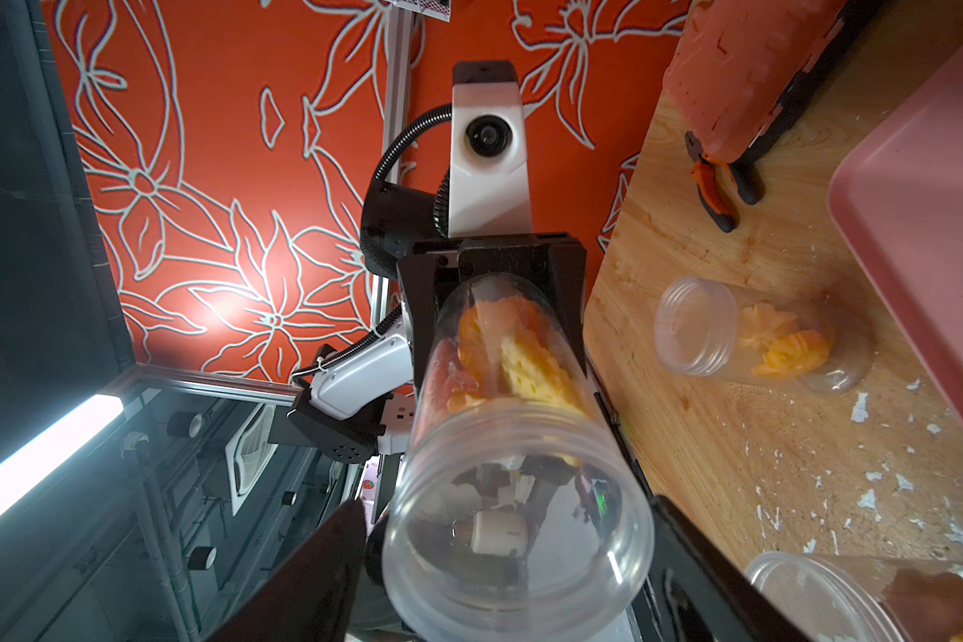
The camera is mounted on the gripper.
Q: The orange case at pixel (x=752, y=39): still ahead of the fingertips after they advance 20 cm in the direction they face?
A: yes
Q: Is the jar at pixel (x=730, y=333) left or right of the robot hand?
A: right
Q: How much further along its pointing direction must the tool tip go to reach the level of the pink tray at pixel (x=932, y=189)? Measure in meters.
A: 0.171 m
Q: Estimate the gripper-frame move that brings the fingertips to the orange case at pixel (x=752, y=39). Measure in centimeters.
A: right: 21.5 cm; up: 14.5 cm; forward: 32.5 cm
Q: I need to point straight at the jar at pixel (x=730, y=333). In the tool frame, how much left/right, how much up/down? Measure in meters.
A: right: 0.139 m; down: 0.025 m
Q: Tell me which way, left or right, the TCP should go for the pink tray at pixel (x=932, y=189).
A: right
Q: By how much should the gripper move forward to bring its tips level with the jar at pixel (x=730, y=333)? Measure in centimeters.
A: 13.5 cm
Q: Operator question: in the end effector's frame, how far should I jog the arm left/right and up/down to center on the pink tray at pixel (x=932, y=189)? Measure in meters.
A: right: 0.262 m; up: 0.050 m
